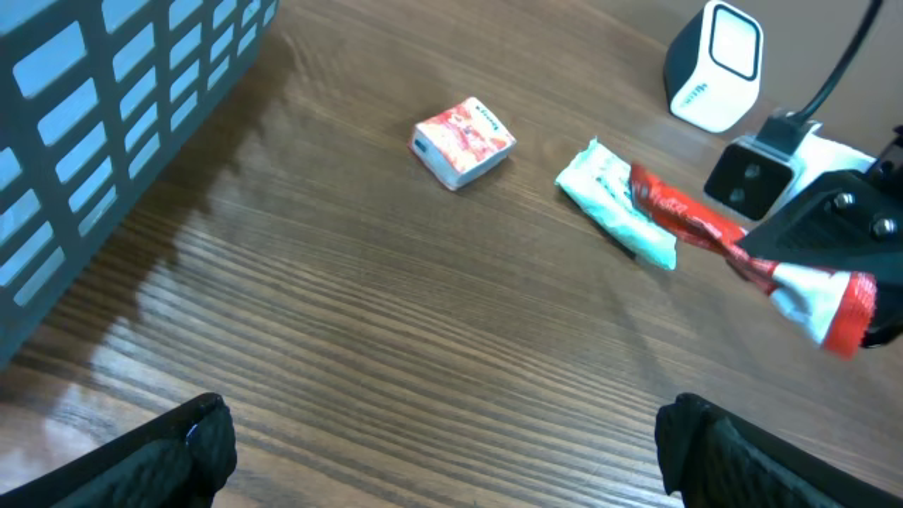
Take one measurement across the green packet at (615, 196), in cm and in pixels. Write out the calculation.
Actual span ≈ 11.3 cm
Opposite edges: (575, 159), (675, 251)
Apparent span = √((675 - 575)² + (251 - 159)²) = 136 px
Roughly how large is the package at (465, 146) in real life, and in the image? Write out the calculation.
Actual span ≈ 5.8 cm
Opposite edges: (437, 115), (487, 171)
Apparent span = √((487 - 437)² + (171 - 115)²) = 75 px
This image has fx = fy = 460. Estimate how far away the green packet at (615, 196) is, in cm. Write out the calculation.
Depth = focal length × actual span / apparent span = 460 × 11.3 / 136 = 38.2 cm
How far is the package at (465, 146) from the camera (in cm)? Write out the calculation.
Depth = focal length × actual span / apparent span = 460 × 5.8 / 75 = 35.6 cm
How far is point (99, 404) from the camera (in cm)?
21.6
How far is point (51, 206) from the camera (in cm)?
17.5
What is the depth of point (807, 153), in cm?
26.2
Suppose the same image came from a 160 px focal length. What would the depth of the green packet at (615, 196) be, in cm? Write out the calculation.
Depth = focal length × actual span / apparent span = 160 × 11.3 / 136 = 13.3 cm
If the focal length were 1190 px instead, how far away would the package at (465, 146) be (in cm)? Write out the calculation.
Depth = focal length × actual span / apparent span = 1190 × 5.8 / 75 = 92.0 cm
